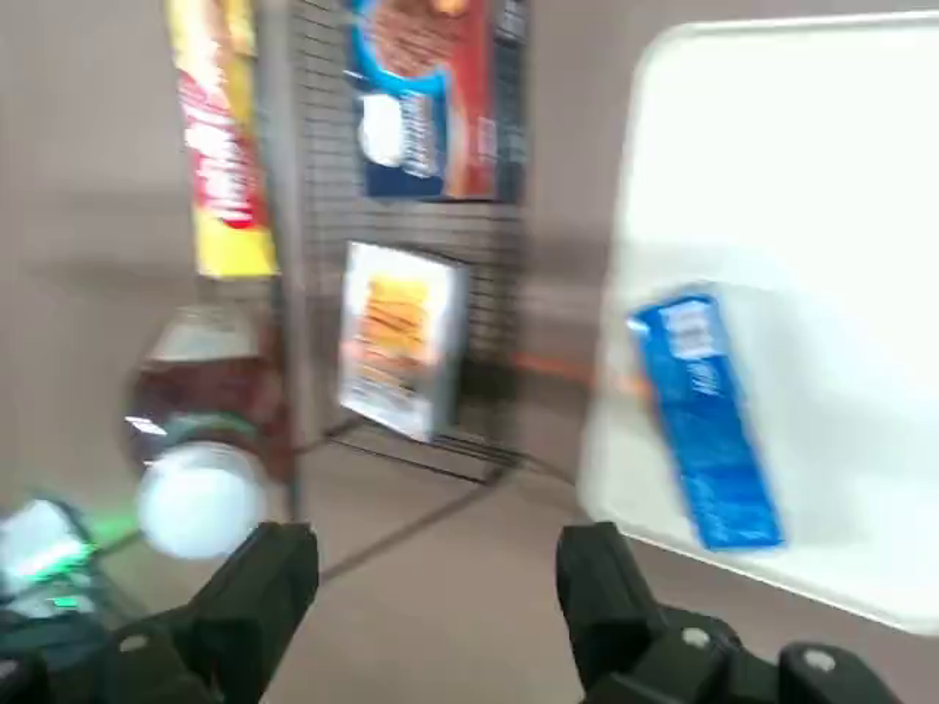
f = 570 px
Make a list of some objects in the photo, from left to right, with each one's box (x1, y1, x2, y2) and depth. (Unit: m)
black wire rack: [291, 0, 524, 484], 0.489 m
blue and red box: [348, 0, 525, 201], 0.414 m
white tray: [580, 13, 939, 634], 0.365 m
blue snack packet: [628, 290, 783, 550], 0.370 m

